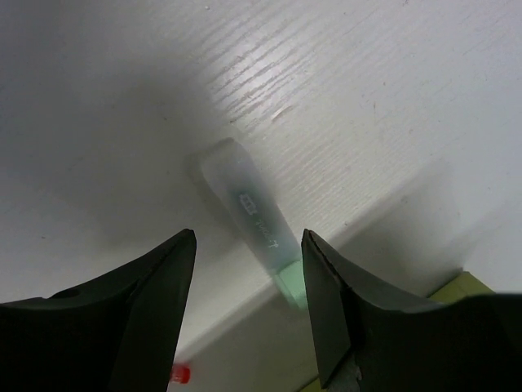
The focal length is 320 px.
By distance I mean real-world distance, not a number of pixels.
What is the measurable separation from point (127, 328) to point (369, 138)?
14.8cm

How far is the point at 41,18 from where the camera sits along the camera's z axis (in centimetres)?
11.2

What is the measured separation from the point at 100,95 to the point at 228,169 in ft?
0.207

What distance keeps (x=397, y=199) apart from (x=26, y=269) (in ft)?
0.677

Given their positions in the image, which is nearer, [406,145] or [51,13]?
[51,13]

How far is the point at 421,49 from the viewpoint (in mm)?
158

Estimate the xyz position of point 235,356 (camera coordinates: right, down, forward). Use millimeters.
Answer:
(-18, 108, 222)

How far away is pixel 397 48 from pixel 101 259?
0.592 feet

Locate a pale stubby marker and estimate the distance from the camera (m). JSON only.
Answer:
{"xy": [251, 211], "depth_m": 0.159}

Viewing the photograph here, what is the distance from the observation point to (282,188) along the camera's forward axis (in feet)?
0.563

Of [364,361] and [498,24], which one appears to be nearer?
[364,361]

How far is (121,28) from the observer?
0.120 metres

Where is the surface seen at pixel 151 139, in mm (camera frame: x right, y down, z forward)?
(-49, -27, 141)

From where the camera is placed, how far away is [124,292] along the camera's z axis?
77 millimetres

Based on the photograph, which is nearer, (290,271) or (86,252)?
(86,252)

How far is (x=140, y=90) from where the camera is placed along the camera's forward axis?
0.431 ft

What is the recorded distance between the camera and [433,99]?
174 millimetres

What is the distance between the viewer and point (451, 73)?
0.170 metres
